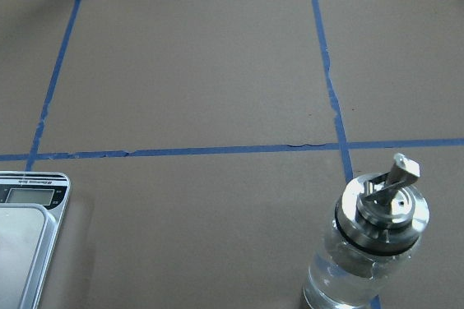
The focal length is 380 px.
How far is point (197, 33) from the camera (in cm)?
59.0
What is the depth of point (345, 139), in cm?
46.5
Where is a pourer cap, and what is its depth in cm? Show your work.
Position in the image: (382, 213)
Edges: (365, 174), (409, 247)
Apparent size = sqrt((409 - 365)^2 + (247 - 174)^2) = 85 px
Physical size ≈ 5.1 cm
Distance from the camera = focal length * physical size / apparent size = 380 * 5.1 / 85 = 22.8 cm
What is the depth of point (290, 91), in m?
0.512
